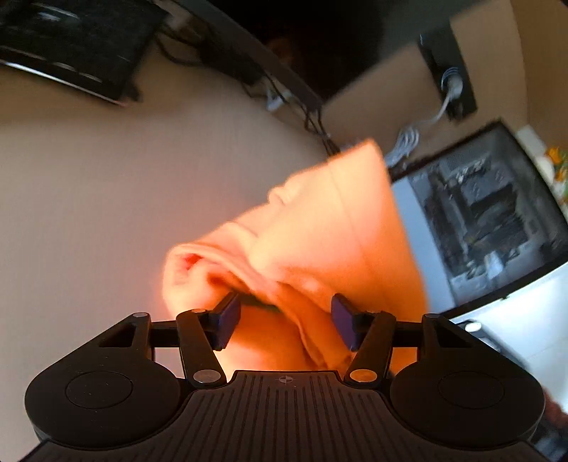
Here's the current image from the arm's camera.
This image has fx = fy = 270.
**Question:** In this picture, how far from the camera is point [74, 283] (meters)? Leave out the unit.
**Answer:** 0.112

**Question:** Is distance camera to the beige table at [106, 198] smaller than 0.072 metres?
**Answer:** no

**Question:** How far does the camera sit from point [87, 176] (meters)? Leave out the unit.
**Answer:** 0.141

